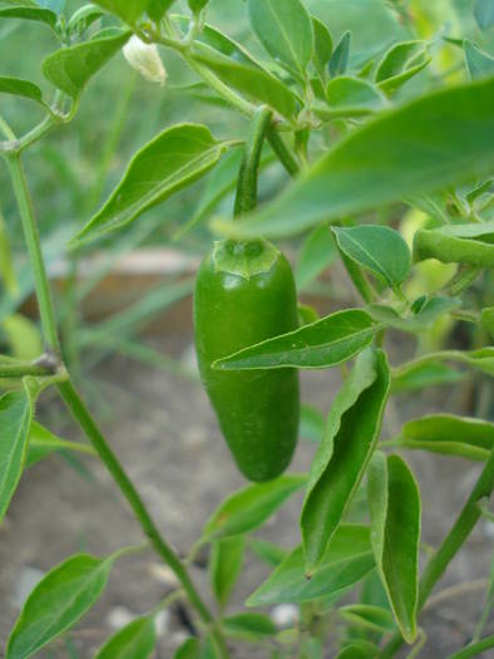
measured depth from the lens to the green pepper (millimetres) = 341
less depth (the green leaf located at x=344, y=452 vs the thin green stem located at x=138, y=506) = green leaf
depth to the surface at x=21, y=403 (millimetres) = 337
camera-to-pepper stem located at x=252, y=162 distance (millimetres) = 329
